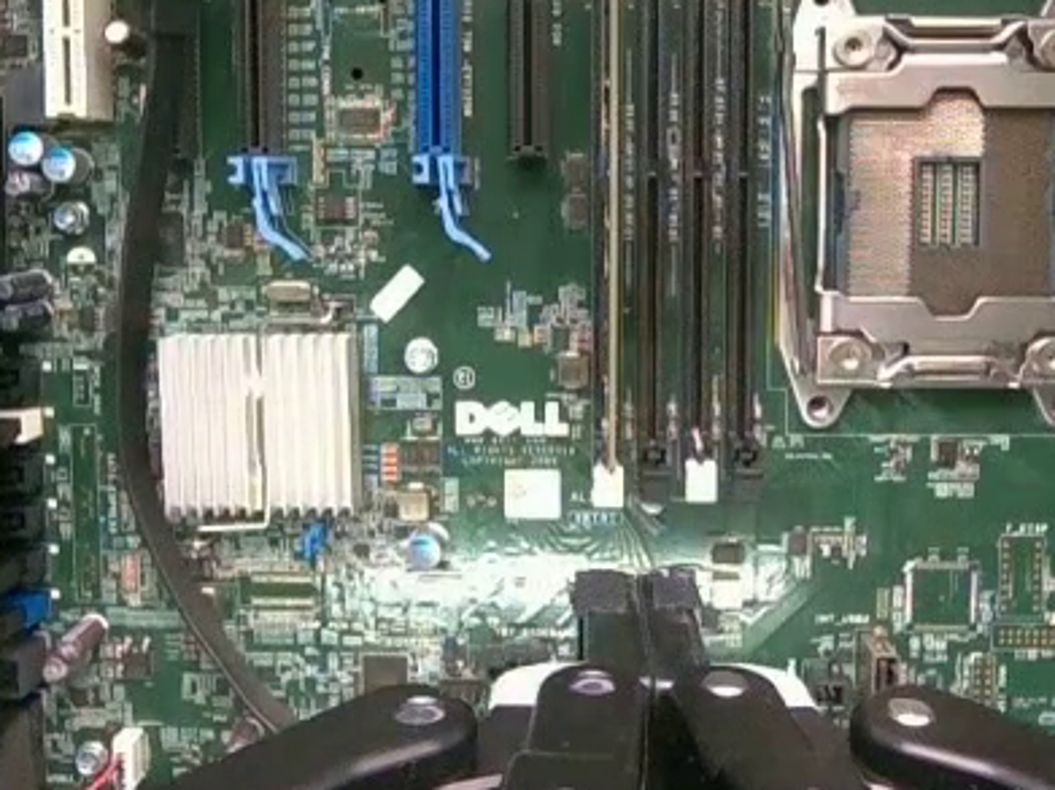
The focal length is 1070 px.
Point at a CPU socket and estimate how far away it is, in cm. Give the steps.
Pixel: (951, 144)
Edge pixels: (947, 20), (947, 386)
Size in the image = 386 - 20 = 366 px
Real size ~ 8.3 cm
Depth = focal length * real size / size in the image = 1070 * 8.3 / 366 = 24.3 cm
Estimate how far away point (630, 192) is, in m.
0.246
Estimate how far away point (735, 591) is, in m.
0.254
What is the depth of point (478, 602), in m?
0.255
